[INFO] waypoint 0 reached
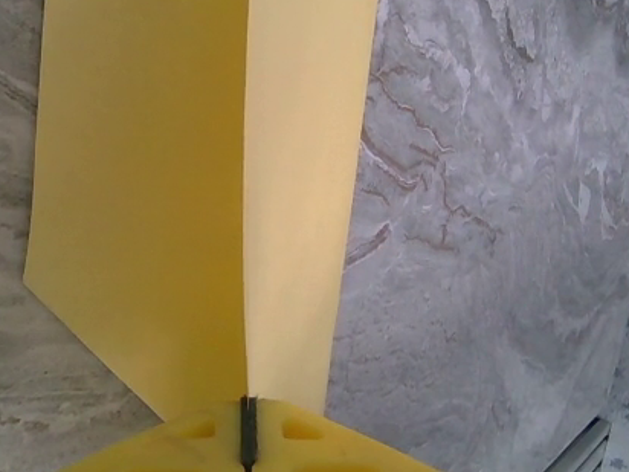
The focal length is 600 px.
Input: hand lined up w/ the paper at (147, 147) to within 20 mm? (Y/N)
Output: N.
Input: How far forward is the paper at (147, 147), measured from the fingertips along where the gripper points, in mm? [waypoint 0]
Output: 24 mm.
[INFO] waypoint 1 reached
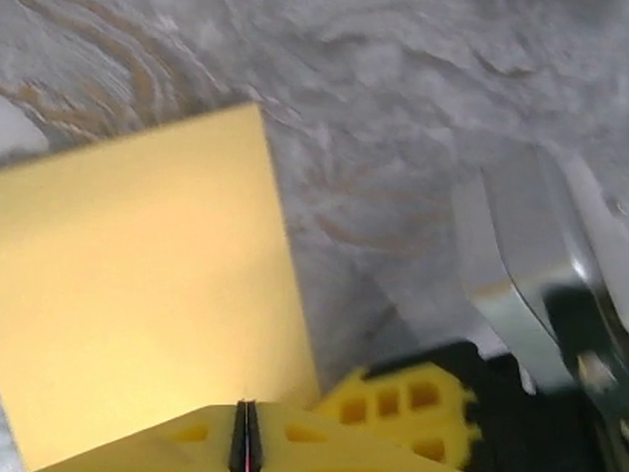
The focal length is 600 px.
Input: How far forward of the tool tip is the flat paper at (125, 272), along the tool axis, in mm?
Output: 77 mm.
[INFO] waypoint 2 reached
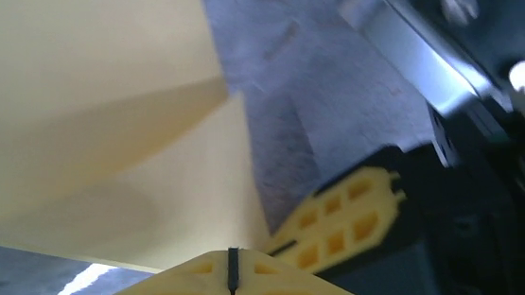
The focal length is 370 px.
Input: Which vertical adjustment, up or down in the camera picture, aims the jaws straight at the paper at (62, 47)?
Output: Up.
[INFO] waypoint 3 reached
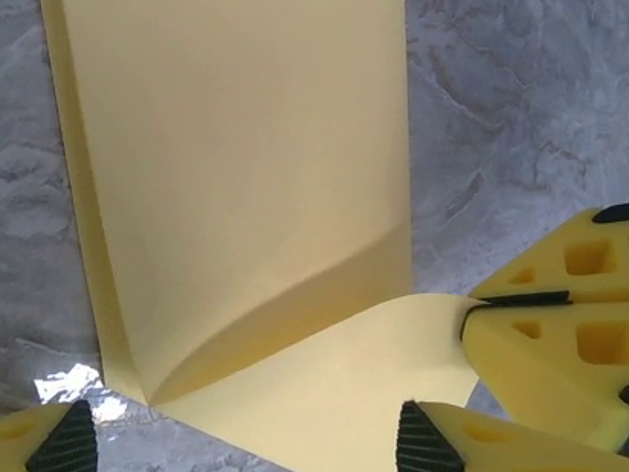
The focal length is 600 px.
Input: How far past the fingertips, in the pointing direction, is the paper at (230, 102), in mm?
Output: 47 mm.
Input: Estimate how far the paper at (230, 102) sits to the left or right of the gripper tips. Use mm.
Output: 3 mm to the left.
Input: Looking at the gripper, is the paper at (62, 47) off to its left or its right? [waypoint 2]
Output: Left.
